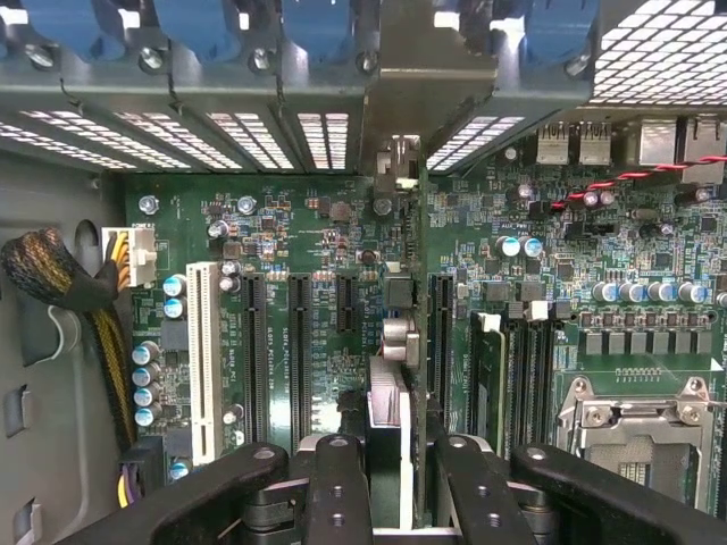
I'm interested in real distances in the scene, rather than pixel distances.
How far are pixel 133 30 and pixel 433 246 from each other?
142 mm

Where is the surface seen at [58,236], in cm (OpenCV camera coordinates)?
(-9.0, -1.2, 13.2)

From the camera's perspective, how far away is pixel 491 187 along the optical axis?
19.7cm

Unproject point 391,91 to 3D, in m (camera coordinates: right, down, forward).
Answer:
(0.006, -0.037, 0.088)

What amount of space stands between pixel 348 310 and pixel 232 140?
0.296ft

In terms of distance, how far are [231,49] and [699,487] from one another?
265 mm

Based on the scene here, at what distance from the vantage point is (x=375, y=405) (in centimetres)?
12.4

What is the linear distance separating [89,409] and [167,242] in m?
0.074

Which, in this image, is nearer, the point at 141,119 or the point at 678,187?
the point at 141,119

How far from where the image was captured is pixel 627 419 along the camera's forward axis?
0.668 ft

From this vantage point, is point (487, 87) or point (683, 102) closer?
point (487, 87)

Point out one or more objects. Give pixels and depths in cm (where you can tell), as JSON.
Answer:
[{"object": "motherboard", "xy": [284, 227], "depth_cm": 19.5}, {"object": "gpu", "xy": [419, 340]}]

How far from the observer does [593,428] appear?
0.668 feet

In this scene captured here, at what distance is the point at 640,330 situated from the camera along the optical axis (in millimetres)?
205

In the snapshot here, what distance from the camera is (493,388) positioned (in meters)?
0.180

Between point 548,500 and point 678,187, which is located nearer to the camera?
point 548,500

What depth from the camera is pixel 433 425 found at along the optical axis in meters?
0.122

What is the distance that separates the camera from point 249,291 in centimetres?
18.9
